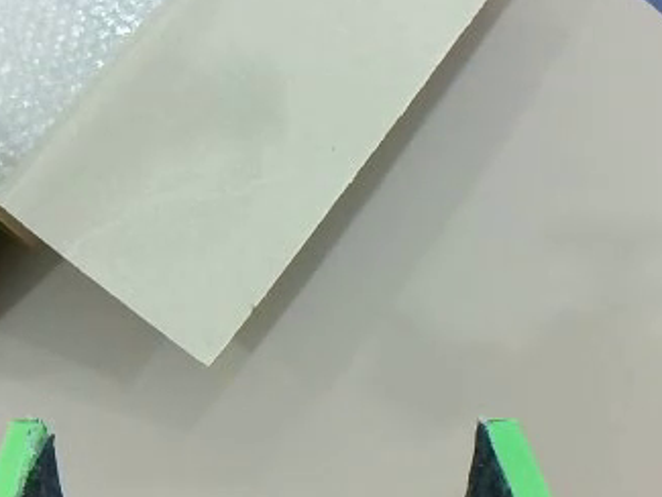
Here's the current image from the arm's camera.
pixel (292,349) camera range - 400 mm.
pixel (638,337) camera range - 428 mm.
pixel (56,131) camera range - 314 mm.
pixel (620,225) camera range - 440 mm.
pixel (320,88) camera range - 379 mm.
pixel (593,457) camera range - 410 mm.
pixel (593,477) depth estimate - 408 mm.
